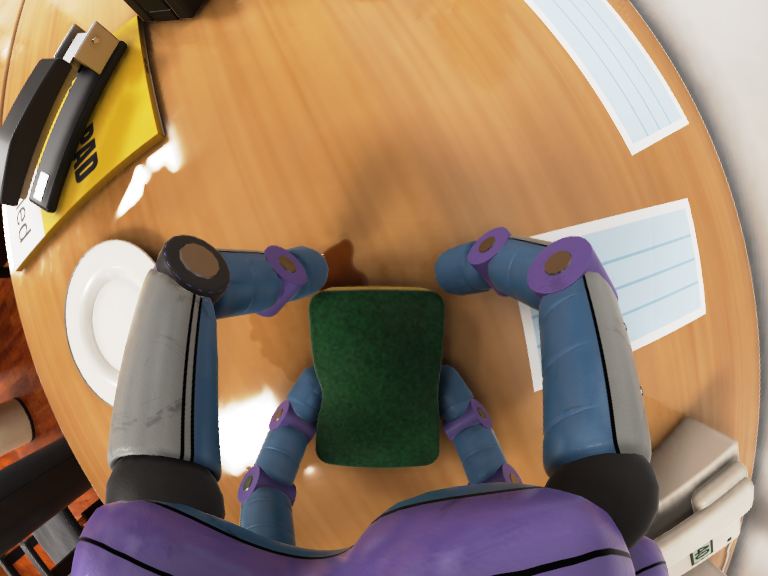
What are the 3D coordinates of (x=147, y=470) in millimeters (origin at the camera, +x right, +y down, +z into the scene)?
(-39, 30, 41)

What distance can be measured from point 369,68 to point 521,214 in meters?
0.132

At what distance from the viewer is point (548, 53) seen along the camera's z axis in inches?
7.32

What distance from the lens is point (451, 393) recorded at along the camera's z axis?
17.0cm

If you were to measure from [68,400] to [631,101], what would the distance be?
52.3 centimetres

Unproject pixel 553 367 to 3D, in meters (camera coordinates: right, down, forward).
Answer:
(0.036, 0.017, 0.066)

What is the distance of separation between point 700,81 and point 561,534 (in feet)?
1.242

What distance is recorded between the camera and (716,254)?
191mm

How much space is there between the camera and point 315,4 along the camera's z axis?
18.5 cm

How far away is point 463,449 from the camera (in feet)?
0.509

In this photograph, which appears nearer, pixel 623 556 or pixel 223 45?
pixel 623 556

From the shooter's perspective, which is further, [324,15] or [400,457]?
[324,15]

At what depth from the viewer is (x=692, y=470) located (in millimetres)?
151

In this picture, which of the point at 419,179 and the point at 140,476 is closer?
the point at 140,476

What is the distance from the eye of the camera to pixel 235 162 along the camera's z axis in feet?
0.624

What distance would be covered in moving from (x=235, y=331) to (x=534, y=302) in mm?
169

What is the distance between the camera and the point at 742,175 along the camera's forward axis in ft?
0.585

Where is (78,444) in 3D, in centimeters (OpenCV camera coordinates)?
(-27.7, 14.2, 20.0)

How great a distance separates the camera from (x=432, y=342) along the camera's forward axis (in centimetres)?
16.3

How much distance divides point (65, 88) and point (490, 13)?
322 mm

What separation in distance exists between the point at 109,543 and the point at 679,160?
1.128 ft
